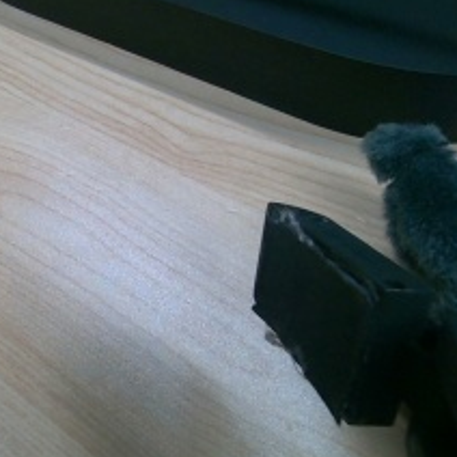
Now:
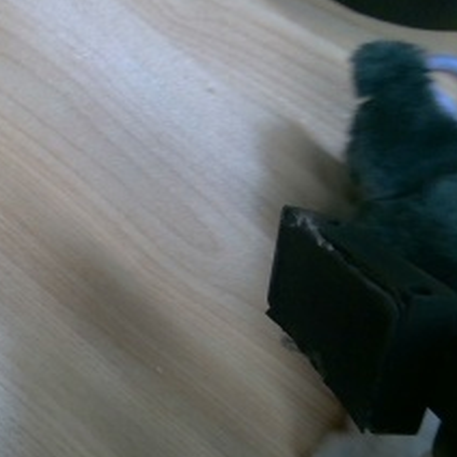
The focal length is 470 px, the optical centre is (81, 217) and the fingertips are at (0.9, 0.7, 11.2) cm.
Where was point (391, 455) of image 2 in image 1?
out of view
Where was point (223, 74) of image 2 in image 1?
[239, 195]
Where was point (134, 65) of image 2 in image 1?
[149, 195]
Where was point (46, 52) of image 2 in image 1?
[62, 190]
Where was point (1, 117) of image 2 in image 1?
[16, 248]
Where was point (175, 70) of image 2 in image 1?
[192, 196]
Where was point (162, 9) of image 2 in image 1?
[170, 148]
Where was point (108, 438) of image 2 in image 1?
out of view
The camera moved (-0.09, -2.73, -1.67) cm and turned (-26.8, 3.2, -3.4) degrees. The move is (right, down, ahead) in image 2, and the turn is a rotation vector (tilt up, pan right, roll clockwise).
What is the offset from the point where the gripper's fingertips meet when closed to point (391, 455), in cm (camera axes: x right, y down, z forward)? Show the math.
Same point in image 1: out of view, so can't triangulate
Depth by eye ≈ 10.5 cm
Right of the camera = (x − centre x) × depth / focal length = (391 − 81) × 10.5 / 470 = 6.9 cm
Down from the camera = (y − centre y) × depth / focal length = (455 − 217) × 10.5 / 470 = 5.3 cm
From the fingertips = (right, down, depth) − fingertips = (6.9, 5.3, 10.5) − (0.9, 0.7, 11.2) = (6.0, 4.6, -0.7) cm
If I closed now, would that point be between the fingertips? no
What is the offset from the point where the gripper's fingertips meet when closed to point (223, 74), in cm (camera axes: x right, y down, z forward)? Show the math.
Same point in image 1: (239, 195)
Lens distortion: small
Without the rotation = (239, 195) rotated by (26.8, -3.2, 3.4) degrees = (238, -35)
Parallax in y = -35 − 74 = -109 px
Pixels from centre = -35 − 217 = -252 px
Depth = (focal length × move down − pixels from centre × move ahead) / parallax = (470 × (-2.73) − (-252) × (-1.67)) / (-109) = (-1283.1 − 420.84) / (-109) = -1703.94 / (-109) = 15.6 cm
Right of the camera = (x − centre x) × depth / focal length = (223 − 81) × 15.6 / 470 = 4.7 cm
Down from the camera = (y − centre y) × depth / focal length = (74 − 217) × 15.6 / 470 = -4.7 cm
From the fingertips = (right, down, depth) − fingertips = (4.7, -4.7, 15.6) − (0.9, 0.7, 11.2) = (3.8, -5.4, 4.4) cm
If I closed now, would that point be between the fingertips? no
